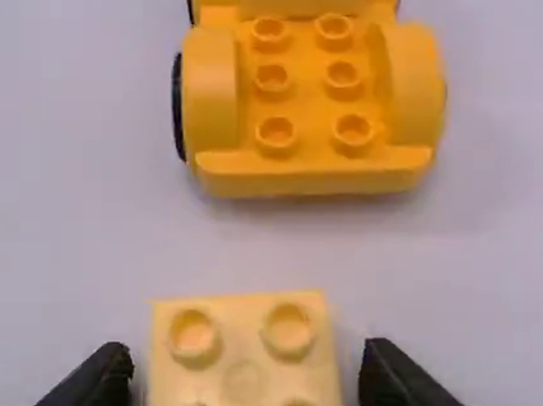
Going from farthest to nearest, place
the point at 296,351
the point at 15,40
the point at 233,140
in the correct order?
the point at 15,40, the point at 233,140, the point at 296,351

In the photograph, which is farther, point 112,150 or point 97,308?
point 112,150

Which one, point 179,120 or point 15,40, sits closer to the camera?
point 179,120

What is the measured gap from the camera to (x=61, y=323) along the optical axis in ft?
0.351

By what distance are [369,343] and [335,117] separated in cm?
4.6

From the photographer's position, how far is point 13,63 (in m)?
0.147

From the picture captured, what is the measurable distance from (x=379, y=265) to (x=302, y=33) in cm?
6.0

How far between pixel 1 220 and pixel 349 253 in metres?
0.085

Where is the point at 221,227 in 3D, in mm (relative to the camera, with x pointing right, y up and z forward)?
(-12, -6, 120)

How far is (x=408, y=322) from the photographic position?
0.357 feet

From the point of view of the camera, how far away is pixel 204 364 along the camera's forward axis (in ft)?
0.279

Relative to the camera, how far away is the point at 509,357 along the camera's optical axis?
0.106 m

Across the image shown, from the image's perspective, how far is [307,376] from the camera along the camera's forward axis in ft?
0.279

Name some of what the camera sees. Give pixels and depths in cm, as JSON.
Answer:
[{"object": "small brick", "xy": [245, 397], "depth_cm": 8.3}]

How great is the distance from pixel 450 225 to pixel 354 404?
0.048 metres

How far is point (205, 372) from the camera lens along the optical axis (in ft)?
0.277

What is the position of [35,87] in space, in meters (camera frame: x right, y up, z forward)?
(-0.070, 0.034, 0.142)

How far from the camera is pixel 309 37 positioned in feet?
0.409
